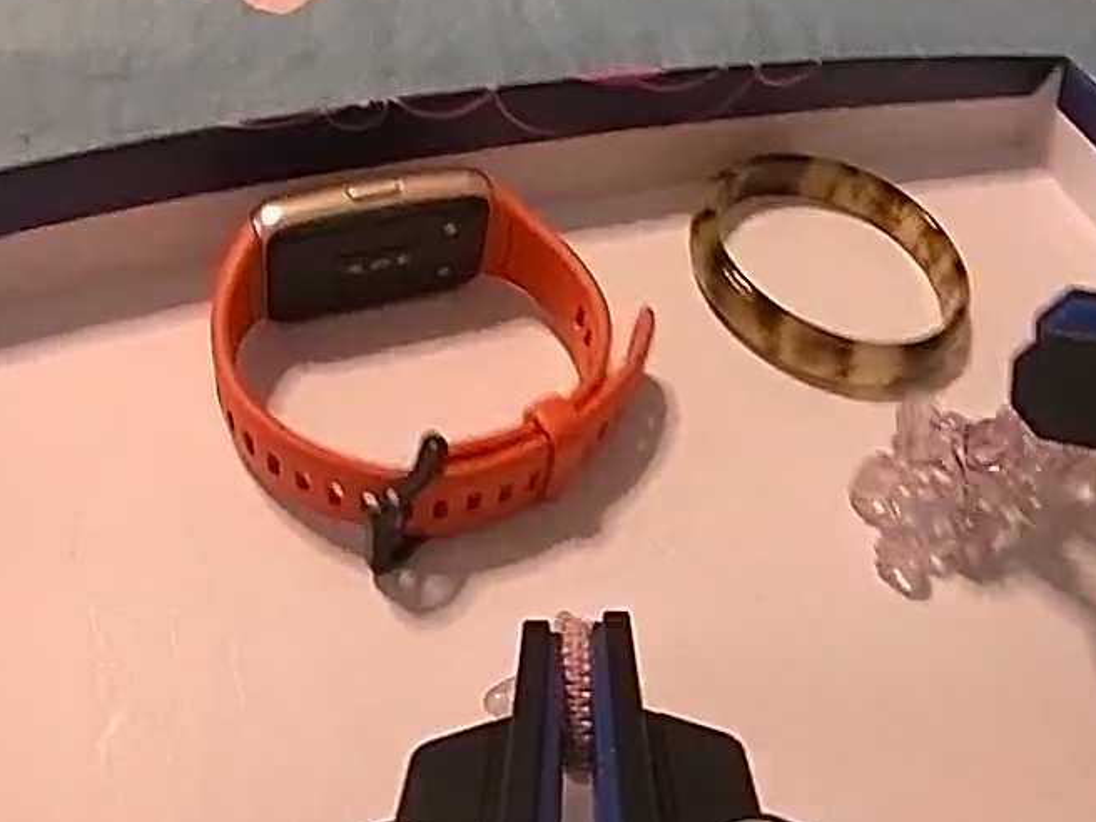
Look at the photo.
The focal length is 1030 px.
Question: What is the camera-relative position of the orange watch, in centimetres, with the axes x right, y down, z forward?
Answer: (-3.7, -2.3, 17.0)

